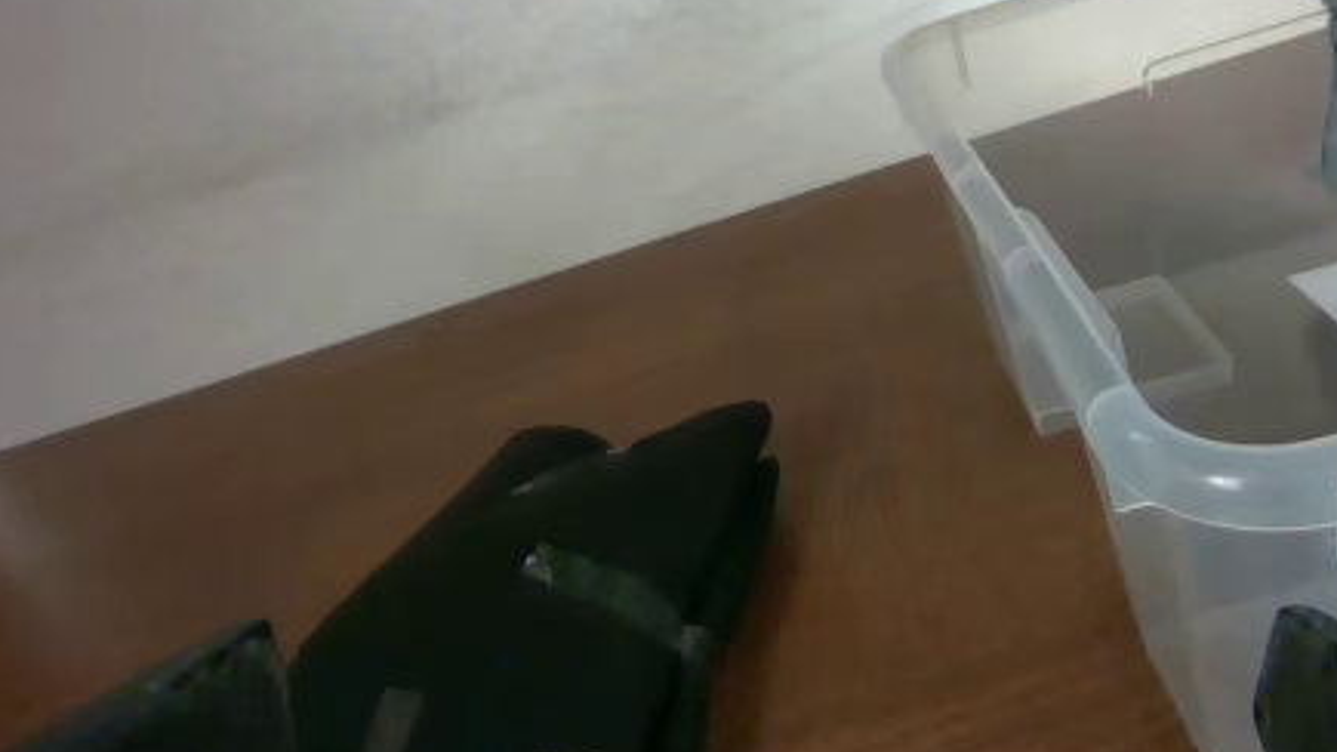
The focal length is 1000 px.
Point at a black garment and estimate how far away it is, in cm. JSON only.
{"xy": [503, 676], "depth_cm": 27.0}
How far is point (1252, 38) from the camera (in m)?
0.378
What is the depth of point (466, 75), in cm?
57.3
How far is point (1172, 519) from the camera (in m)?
0.164
